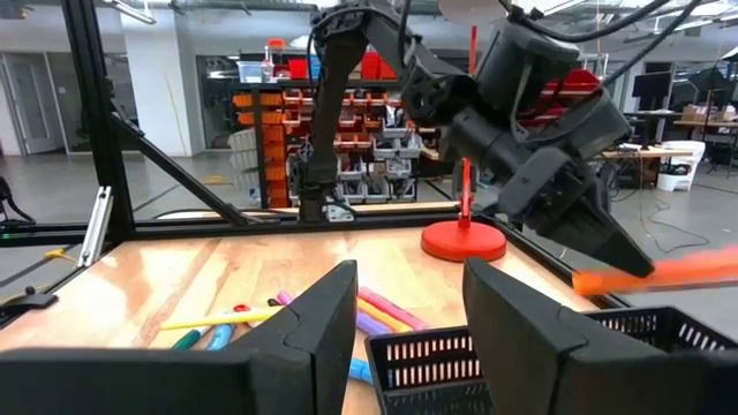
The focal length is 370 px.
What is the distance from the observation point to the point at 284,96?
235.9 centimetres

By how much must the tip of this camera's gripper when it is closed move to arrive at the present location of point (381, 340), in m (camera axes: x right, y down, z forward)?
(-0.001, 0.096, 0.215)

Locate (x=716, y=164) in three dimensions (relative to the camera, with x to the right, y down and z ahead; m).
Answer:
(4.400, -0.567, 4.685)

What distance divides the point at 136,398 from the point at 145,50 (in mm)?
5888

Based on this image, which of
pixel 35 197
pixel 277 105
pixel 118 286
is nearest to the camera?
pixel 118 286

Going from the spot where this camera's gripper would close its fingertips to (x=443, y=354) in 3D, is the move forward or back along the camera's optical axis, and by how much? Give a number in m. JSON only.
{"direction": "forward", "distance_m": 0.226}

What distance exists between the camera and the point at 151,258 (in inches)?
24.53

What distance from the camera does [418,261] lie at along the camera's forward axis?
0.612m

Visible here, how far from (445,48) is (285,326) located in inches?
204.41

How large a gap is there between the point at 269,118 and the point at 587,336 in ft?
8.490

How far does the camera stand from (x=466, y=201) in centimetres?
65.0

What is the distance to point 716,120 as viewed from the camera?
4670 mm

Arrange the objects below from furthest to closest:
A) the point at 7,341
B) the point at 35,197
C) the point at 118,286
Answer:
the point at 35,197 > the point at 118,286 > the point at 7,341

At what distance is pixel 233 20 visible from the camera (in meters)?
4.847

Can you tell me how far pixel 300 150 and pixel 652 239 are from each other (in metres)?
3.055

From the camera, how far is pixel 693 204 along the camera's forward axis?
11.657 ft

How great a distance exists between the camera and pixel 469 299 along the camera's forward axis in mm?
97

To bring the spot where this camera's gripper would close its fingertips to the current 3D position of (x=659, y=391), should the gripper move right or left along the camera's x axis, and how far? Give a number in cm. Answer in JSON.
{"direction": "right", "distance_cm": 2.2}

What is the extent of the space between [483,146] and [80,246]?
0.745 meters

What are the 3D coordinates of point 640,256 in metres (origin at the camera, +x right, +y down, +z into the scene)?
(0.198, 0.035, 0.270)

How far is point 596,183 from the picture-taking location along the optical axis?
287 mm

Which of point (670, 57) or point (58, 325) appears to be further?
point (670, 57)

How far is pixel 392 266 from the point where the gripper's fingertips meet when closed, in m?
0.490

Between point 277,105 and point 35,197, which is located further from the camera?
point 35,197

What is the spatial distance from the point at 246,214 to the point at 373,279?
358 millimetres

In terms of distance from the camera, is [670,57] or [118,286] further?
[670,57]

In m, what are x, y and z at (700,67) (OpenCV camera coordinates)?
(4.287, -1.838, 4.790)
